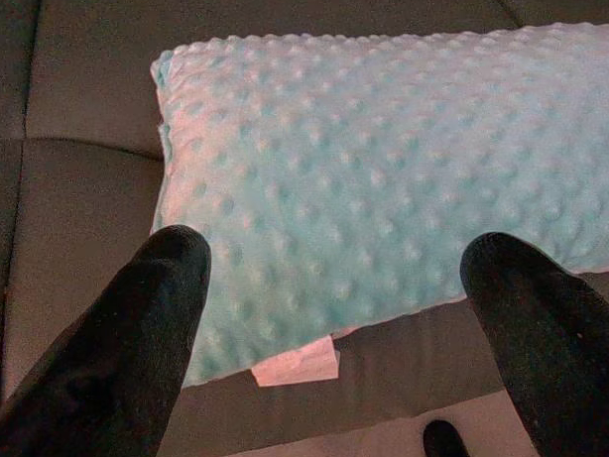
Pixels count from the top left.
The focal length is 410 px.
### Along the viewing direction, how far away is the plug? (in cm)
no plug in this image

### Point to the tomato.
no tomato in view

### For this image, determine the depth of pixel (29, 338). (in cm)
24.5

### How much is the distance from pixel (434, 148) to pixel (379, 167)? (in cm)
3.7

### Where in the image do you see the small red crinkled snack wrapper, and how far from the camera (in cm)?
not visible

